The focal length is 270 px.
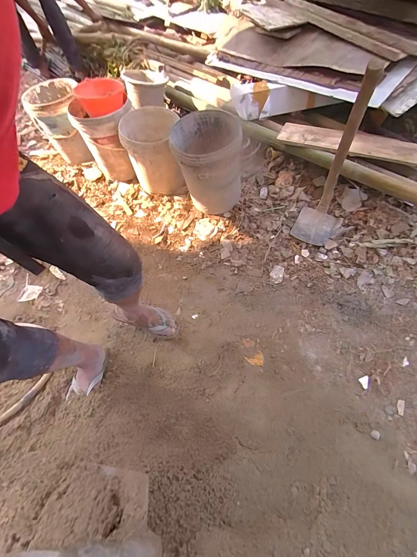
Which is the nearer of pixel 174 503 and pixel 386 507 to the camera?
pixel 174 503

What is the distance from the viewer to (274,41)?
1.54m

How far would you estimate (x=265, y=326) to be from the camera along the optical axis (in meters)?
1.05

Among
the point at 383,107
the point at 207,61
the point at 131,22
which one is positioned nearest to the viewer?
the point at 383,107

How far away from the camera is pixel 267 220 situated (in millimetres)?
1314

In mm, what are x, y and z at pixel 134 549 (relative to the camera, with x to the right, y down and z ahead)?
(-101, 380, 397)

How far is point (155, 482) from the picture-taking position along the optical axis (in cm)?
67.1

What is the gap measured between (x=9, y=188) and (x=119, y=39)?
2290mm

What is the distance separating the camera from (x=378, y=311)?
1.04 meters

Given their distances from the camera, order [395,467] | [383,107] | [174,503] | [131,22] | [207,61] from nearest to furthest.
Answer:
[174,503]
[395,467]
[383,107]
[207,61]
[131,22]

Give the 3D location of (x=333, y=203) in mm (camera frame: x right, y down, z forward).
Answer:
(650, -389, 1349)

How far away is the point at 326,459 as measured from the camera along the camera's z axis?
2.541ft

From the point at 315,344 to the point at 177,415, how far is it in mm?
557

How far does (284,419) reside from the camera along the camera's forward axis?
0.86m

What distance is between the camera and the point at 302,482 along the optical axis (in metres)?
0.73

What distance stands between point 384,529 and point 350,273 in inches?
32.68

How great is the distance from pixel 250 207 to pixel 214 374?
2.693 ft

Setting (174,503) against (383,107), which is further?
(383,107)

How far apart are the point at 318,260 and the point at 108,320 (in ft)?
3.14

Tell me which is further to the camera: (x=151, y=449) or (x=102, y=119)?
(x=102, y=119)

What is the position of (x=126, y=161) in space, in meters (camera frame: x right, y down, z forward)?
(-0.420, -0.613, 1.450)

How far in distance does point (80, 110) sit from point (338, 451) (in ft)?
6.23

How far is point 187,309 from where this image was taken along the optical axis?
115.8 cm
